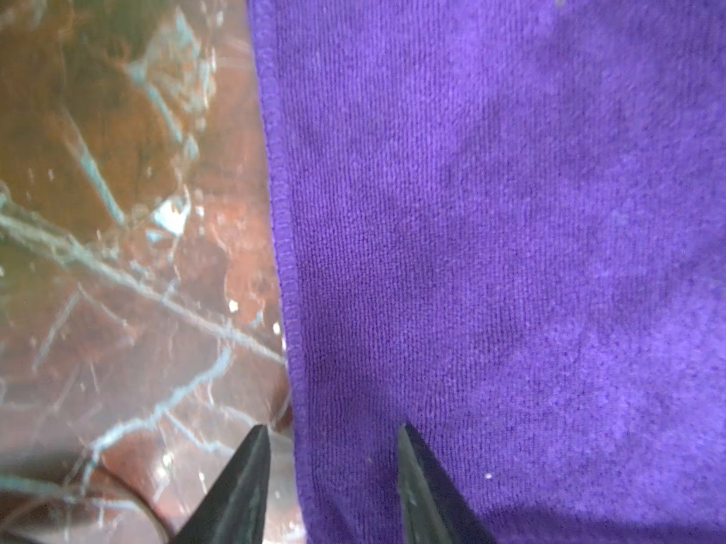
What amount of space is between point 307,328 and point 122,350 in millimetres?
65

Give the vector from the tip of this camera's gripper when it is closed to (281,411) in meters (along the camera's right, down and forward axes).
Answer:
(-0.017, -0.007, 0.005)

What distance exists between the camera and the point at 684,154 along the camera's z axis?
0.090 meters

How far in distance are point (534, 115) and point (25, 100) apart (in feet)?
0.510

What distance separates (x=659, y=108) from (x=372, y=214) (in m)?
0.080

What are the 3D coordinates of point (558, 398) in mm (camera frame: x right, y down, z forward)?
(58, 35, 98)

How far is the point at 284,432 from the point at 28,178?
4.55 inches

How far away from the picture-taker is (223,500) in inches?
2.51

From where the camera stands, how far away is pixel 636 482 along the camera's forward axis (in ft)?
0.332

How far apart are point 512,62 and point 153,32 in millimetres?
104

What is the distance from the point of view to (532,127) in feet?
0.294

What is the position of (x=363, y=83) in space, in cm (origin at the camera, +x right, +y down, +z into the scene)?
(0.0, -5.1, 8.8)

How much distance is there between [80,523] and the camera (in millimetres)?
104

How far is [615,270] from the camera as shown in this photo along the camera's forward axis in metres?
0.093

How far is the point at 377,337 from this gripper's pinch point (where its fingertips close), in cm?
3.4

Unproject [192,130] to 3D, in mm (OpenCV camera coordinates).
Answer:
(-53, -41, 89)

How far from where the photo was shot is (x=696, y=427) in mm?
99

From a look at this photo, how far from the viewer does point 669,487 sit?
0.332 feet

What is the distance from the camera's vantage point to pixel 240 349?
0.097 meters

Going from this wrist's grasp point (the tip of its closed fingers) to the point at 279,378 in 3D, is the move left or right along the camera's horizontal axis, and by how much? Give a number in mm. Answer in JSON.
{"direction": "left", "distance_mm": 18}

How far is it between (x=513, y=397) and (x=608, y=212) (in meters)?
0.056

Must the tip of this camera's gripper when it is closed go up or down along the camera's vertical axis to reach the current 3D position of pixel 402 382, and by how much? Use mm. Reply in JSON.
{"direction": "up", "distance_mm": 18}
